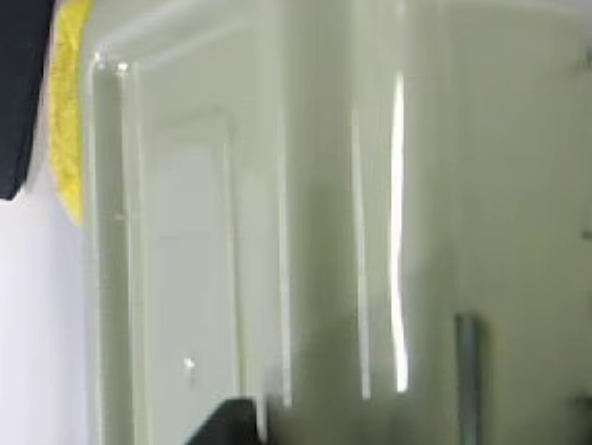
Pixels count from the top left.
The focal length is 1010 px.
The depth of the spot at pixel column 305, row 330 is 11 centimetres.
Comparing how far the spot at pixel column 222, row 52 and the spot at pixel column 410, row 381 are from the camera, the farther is the spot at pixel column 222, row 52.
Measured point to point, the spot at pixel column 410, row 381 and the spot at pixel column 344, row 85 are 3 centimetres apart.
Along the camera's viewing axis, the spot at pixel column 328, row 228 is 10 centimetres out.
